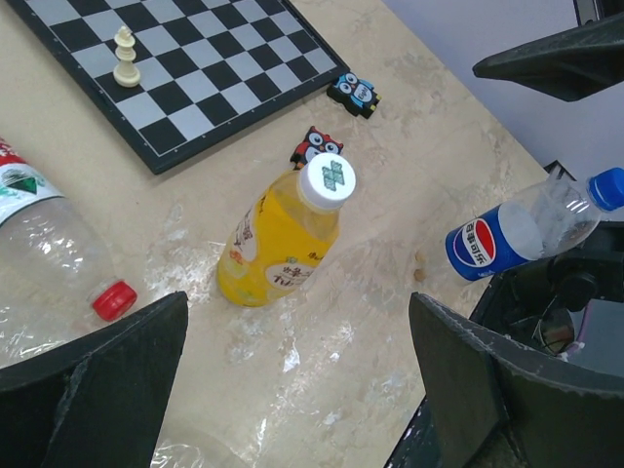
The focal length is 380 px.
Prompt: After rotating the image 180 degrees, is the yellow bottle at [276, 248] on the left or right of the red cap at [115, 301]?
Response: left

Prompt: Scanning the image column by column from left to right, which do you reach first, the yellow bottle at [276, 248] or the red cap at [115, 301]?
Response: the red cap

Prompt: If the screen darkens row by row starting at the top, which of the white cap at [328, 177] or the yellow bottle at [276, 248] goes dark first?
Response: the white cap

